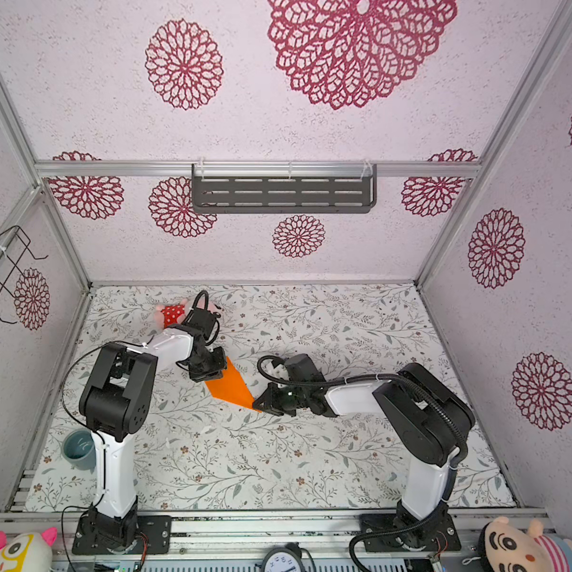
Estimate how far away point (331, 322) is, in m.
1.135
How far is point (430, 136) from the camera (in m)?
0.905
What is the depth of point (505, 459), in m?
0.902
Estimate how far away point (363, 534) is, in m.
0.751
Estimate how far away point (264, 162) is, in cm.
94.3
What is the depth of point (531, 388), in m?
0.824
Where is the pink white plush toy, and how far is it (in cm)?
(25, 551), 67.4 cm
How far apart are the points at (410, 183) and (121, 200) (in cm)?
83.3
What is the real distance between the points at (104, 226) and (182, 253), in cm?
25.4
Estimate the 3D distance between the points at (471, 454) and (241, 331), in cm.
67.4
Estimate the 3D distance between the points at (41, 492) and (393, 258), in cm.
122.5
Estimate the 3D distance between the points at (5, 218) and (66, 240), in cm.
25.3
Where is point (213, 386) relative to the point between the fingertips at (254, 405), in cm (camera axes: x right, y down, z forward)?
-11.2, -4.2, 3.6
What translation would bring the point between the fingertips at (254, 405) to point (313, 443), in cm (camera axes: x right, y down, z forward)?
14.5, 8.0, -5.8
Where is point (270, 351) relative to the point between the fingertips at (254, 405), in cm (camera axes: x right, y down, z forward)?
5.4, -13.4, 11.9
